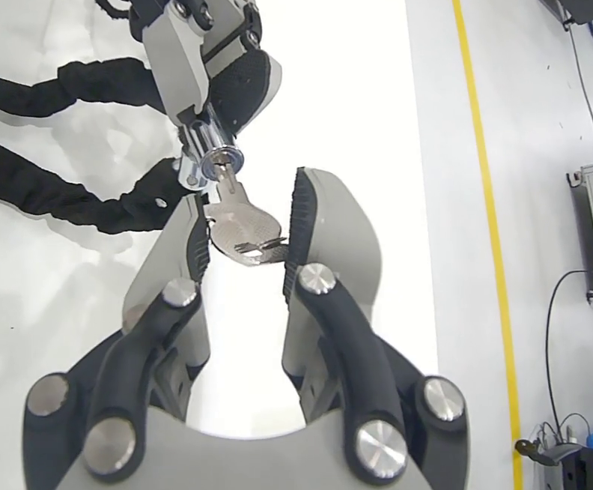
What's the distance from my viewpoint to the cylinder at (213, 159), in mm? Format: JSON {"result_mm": 139}
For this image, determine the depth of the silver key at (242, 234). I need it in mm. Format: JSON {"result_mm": 127}
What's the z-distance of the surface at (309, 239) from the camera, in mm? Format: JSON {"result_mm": 102}
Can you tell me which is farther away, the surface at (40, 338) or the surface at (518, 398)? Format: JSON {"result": "surface at (518, 398)"}
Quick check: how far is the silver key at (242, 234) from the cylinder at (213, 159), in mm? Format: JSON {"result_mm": 36}
